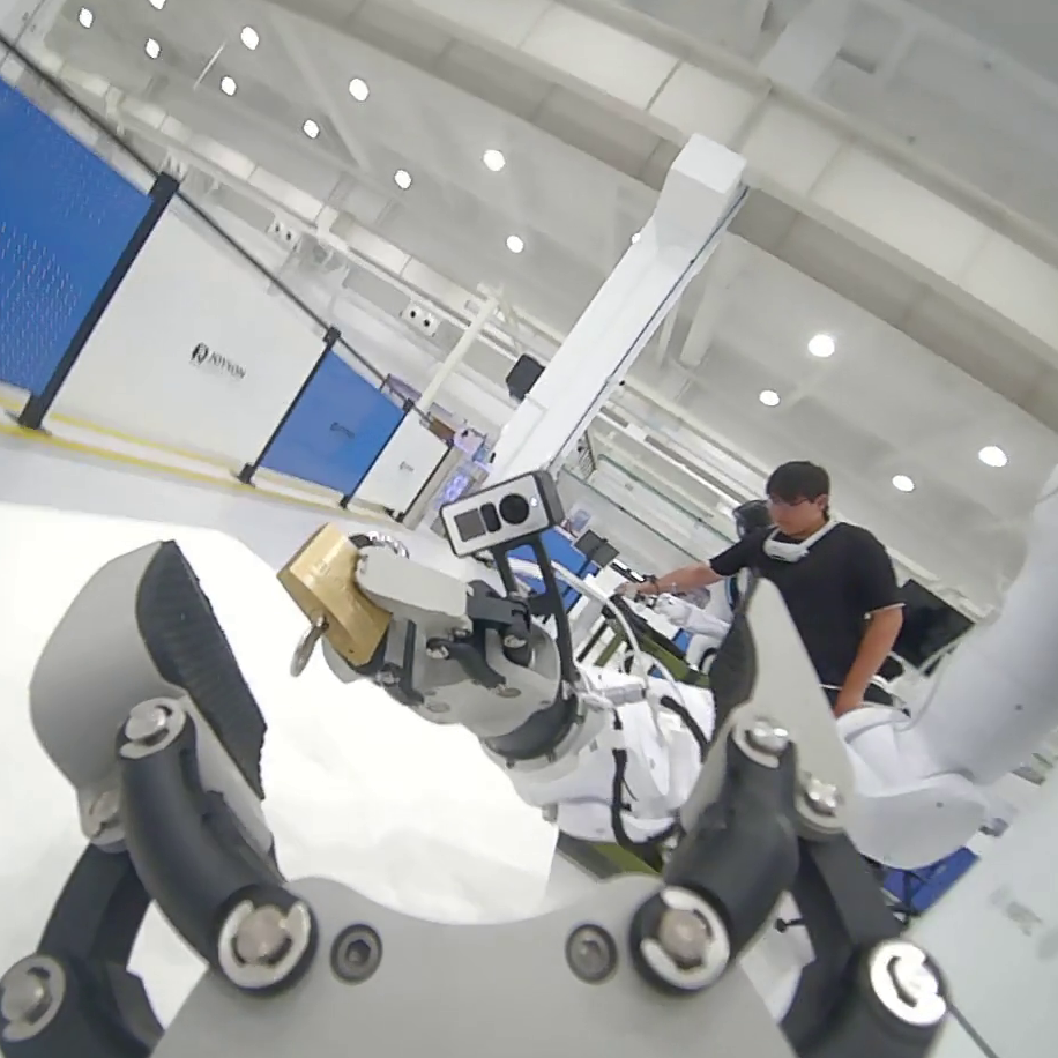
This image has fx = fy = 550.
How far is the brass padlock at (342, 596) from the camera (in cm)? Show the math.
Actual size ≈ 4.6 cm
Edges: (304, 545), (378, 645)
Size in the image = √((378 − 304)² + (645 − 545)²) = 124 px
Depth = focal length × actual size / size in the image = 550 × 4.6 / 124 = 20.4 cm
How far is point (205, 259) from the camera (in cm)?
239.1
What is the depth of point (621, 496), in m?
5.541
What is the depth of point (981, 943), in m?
0.189
